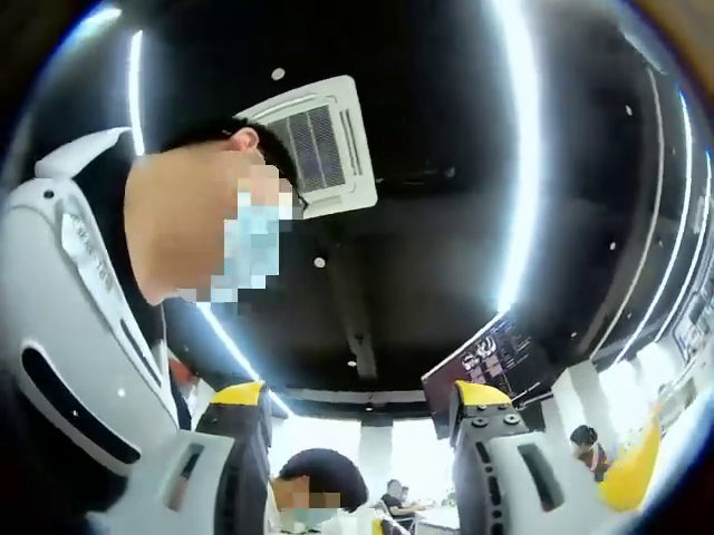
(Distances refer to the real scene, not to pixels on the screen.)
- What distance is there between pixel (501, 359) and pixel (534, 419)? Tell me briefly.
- About 48.8 in, straight-line.
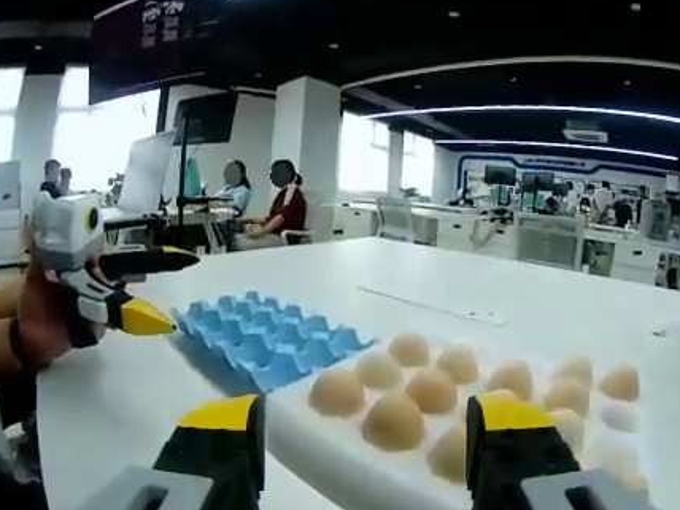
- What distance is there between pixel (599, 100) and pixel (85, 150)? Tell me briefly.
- About 274.4 in, straight-line.
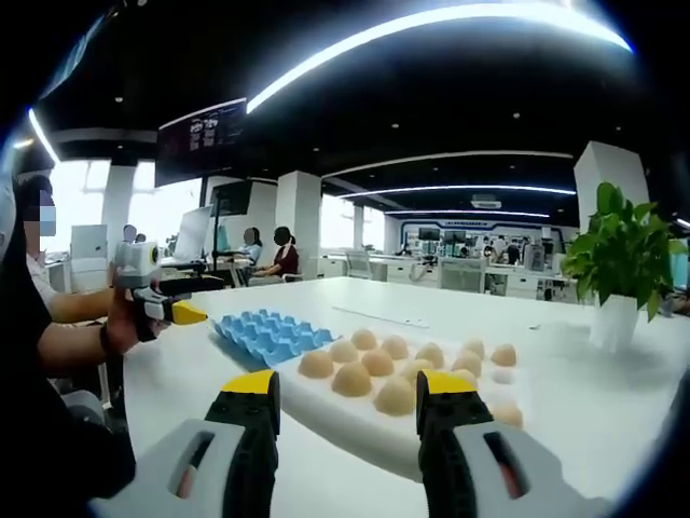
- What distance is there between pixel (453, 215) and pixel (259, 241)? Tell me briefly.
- About 192.6 in, straight-line.
